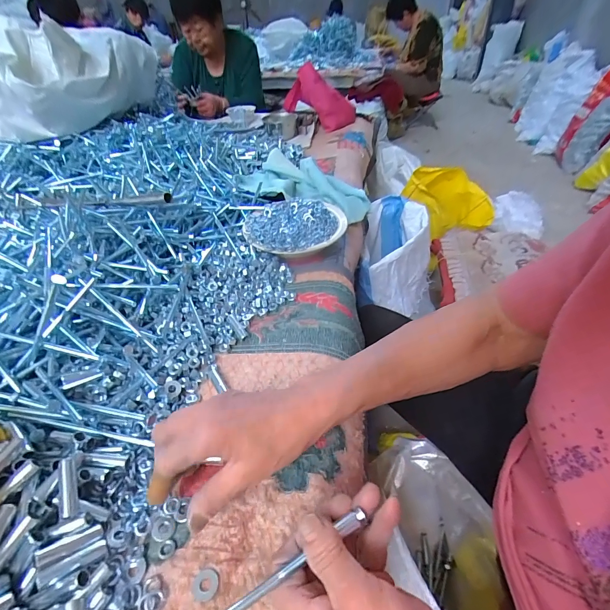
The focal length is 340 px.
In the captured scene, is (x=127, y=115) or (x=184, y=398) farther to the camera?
(x=127, y=115)

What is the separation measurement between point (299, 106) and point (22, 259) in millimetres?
1043

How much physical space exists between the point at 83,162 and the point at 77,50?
20.9cm

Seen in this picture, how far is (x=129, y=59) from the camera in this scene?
29.61 inches

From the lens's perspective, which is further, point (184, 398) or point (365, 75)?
point (365, 75)

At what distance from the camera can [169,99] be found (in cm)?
101.2

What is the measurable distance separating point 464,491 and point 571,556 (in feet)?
1.026

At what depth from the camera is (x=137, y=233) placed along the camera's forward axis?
48.9cm

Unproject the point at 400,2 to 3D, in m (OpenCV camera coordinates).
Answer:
(0.584, -1.853, 2.107)

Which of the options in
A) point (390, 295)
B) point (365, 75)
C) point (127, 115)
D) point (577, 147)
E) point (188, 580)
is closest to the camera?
point (188, 580)

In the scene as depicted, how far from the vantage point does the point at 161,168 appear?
67.3 cm

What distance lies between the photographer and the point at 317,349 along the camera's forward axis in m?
0.410

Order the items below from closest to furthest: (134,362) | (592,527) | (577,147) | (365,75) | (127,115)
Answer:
(592,527), (134,362), (127,115), (577,147), (365,75)

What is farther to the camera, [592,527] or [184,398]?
[184,398]

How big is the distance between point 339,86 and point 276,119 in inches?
55.01

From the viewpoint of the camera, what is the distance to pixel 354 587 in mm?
193

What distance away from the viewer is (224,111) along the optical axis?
4.406 ft

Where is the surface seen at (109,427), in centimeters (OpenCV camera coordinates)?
(-18.8, 11.9, 33.2)

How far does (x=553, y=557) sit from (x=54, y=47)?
1.031 metres

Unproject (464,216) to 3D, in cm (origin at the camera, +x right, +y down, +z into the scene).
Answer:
(51.6, -28.6, 111.1)

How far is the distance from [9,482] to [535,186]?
2186mm

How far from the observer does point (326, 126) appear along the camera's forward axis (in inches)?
43.98

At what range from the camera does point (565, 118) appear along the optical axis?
168.9 centimetres
